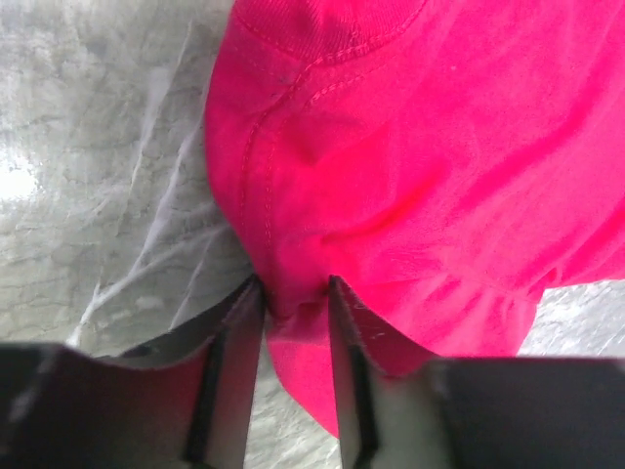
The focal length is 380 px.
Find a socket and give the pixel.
I can't find the socket in this picture.

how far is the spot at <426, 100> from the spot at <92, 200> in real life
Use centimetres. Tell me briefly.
Straight-line distance, the spot at <92, 200> to the spot at <426, 100>: 12.5 centimetres.

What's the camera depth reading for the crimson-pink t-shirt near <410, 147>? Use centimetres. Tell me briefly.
The range from the camera to the crimson-pink t-shirt near <410, 147> is 15.5 centimetres.

